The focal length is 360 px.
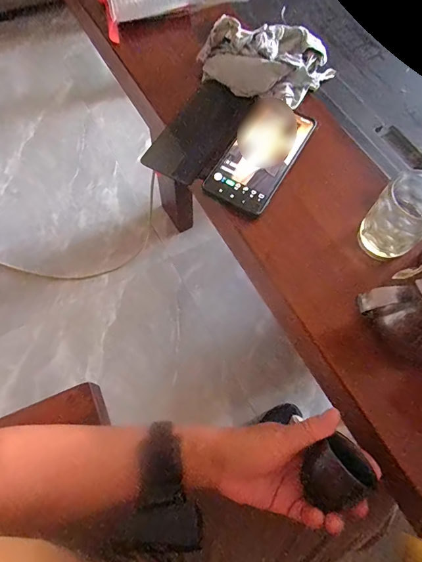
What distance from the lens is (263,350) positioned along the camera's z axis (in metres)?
1.019

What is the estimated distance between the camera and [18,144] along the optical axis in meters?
1.256

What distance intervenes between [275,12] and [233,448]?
60.2 centimetres

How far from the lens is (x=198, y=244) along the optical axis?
111.7 centimetres

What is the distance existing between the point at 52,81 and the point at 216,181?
1295mm

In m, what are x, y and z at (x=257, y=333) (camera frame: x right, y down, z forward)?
(0.134, 0.149, 1.040)

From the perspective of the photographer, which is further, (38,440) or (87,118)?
(87,118)

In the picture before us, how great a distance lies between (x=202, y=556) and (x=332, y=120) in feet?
1.715

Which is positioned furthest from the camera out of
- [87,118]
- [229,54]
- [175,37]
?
[87,118]

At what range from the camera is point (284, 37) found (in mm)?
468

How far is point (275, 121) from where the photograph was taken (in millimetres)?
441

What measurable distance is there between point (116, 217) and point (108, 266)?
0.175 metres

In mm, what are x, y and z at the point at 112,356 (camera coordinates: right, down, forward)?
(-277, 212, 1026)

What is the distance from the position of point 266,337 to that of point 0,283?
794 mm

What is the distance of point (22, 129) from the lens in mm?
1283

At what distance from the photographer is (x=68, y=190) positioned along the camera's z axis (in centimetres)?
120.6

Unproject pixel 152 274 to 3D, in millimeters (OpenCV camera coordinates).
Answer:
(-175, -19, 1100)

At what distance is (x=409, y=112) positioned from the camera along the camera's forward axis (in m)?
0.494

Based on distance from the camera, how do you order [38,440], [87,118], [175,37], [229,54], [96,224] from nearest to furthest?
1. [38,440]
2. [229,54]
3. [175,37]
4. [96,224]
5. [87,118]

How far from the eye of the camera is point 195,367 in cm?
103.3

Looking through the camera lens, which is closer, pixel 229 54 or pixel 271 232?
pixel 271 232

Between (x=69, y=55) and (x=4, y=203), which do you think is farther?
(x=69, y=55)

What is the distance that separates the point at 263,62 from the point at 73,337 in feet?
2.805
